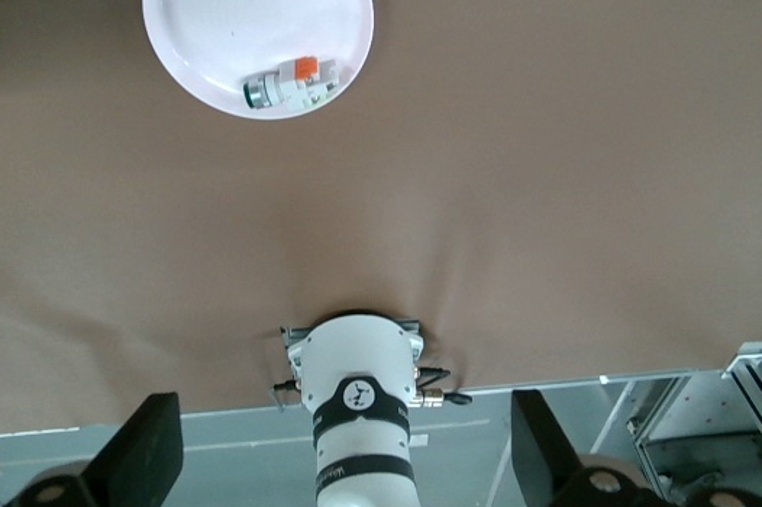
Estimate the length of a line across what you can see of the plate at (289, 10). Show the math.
Actual size ≈ 18.2 cm
Endpoints: (144, 10), (373, 10)
Size in the image = 373 − 144 = 229 px
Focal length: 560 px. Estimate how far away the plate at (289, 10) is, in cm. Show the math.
Depth = focal length × actual size ÷ size in the image = 560 × 18.2 ÷ 229 = 44.5 cm
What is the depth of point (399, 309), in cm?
74.4
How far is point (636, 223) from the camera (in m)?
0.68
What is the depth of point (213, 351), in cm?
77.2
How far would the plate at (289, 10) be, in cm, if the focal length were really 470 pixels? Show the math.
Depth = focal length × actual size ÷ size in the image = 470 × 18.2 ÷ 229 = 37.4 cm
